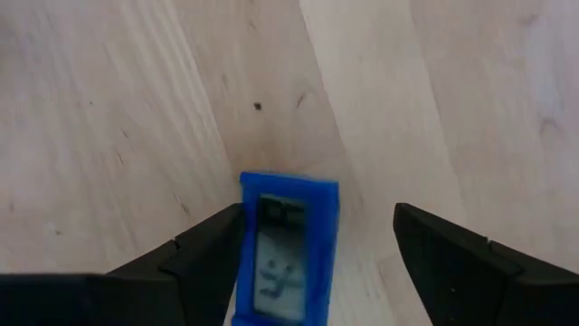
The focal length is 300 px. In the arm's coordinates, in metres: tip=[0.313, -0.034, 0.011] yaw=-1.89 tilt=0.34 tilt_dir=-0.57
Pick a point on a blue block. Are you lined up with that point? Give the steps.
Blue block: pixel (286, 256)
Where the gripper would land: (318, 213)
Error right in the image ≈ -0.012 m
Error up in the image ≈ -0.015 m
Image right, in the arm's axes = (cos(yaw), sin(yaw)) = (cos(-1.89), sin(-1.89)) = (-0.314, -0.949)
Image up, in the arm's axes = (-sin(yaw), cos(yaw)) = (0.949, -0.314)
Move = error right * image right + error up * image up = -0.012 * (-0.314, -0.949) + (-0.015) * (0.949, -0.314) = (-0.010, 0.016) m
Target = tip + move = (0.313, -0.034) + (-0.010, 0.016) = (0.303, -0.018) m
Length of the move = sqrt((-0.010)^2 + 0.016^2) = 0.019 m
Lined up (within 0.02 m)? 0.019 < 0.02, so yes
